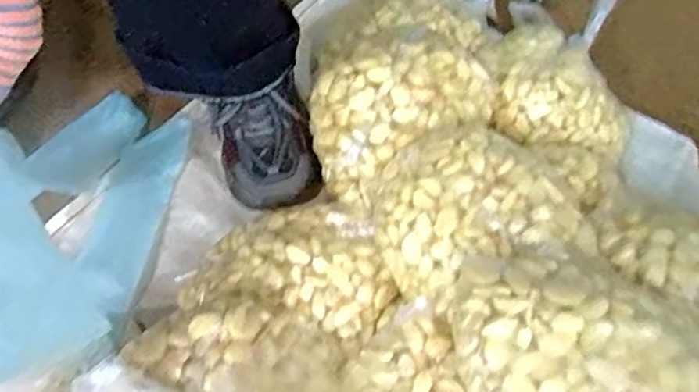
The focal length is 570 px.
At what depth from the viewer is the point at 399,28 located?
628 millimetres

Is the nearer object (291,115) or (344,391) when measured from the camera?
(344,391)

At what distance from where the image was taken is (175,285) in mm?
589

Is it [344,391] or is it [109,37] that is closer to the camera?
[344,391]

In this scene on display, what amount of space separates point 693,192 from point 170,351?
21.40 inches

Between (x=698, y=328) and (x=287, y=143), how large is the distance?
1.288 ft

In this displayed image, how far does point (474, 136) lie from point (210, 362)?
0.950 ft

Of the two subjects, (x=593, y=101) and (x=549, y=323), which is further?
(x=593, y=101)

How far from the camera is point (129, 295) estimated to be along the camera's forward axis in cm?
58.4

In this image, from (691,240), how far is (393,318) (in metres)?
0.26

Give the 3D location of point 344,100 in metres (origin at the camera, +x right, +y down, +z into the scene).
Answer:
(-0.005, -0.090, 0.537)

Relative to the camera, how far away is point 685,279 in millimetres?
450

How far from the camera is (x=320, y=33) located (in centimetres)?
67.5

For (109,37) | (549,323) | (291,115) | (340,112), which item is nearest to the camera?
(549,323)

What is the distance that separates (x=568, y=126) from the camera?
22.98 inches

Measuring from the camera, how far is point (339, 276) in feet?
1.74

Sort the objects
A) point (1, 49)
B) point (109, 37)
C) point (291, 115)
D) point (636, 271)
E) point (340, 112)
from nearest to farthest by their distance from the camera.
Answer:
1. point (1, 49)
2. point (636, 271)
3. point (340, 112)
4. point (291, 115)
5. point (109, 37)

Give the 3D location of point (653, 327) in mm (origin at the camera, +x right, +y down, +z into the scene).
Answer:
(198, 86, 371)

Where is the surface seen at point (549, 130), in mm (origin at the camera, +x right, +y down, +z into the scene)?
(205, -67, 583)

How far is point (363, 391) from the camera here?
0.48 m

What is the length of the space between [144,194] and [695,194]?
596 mm

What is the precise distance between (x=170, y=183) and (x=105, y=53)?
0.20m

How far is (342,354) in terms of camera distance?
0.51 m
